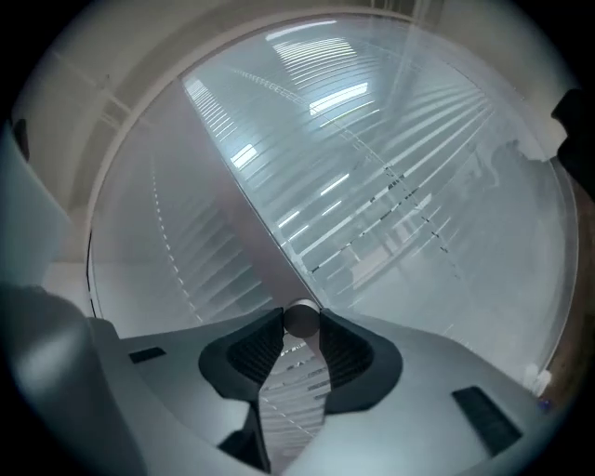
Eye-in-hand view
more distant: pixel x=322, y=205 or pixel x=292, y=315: pixel x=322, y=205
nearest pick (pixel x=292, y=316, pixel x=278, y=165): pixel x=292, y=316
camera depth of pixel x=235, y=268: 141 millimeters
